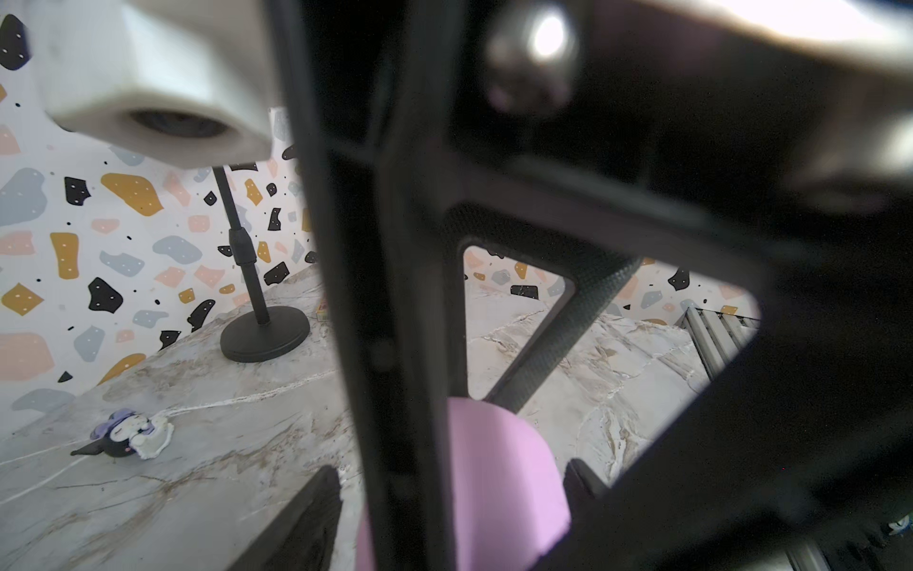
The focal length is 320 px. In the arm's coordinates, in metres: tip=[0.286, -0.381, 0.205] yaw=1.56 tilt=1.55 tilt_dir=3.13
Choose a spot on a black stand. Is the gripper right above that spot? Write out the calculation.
Black stand: at (267, 331)
Where the gripper would land: below the image
Offset right in the image ≈ -0.254 m
Offset up in the image ≈ 0.327 m
Image right, in the arm's axes = (cos(yaw), sin(yaw)) = (cos(1.56), sin(1.56)) = (0.011, 1.000)
Image up, in the arm's axes = (-sin(yaw), cos(yaw)) = (-1.000, 0.011)
Move = offset right × image right + offset up × image up = -0.254 × (0.011, 1.000) + 0.327 × (-1.000, 0.011) = (-0.330, -0.250) m
Target = tip + move = (0.286, -0.381) + (-0.330, -0.250) = (-0.044, -0.631) m
Distance to move = √((-0.330)² + (-0.250)²) = 0.414 m
Lined up (within 0.02 m)? 0.414 ≥ 0.02, so no
